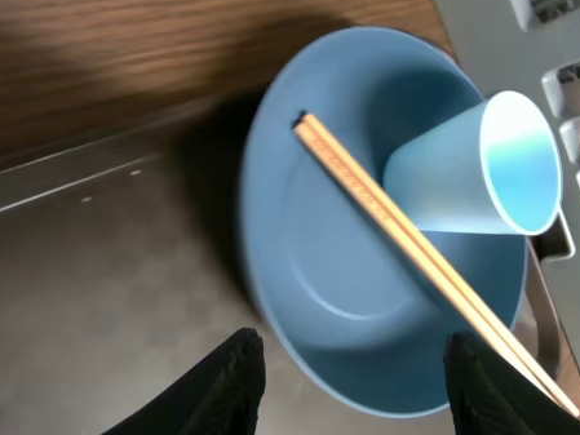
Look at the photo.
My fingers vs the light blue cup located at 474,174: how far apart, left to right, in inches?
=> 2.3 inches to the right.
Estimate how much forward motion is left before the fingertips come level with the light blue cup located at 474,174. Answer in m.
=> 0.116 metres.
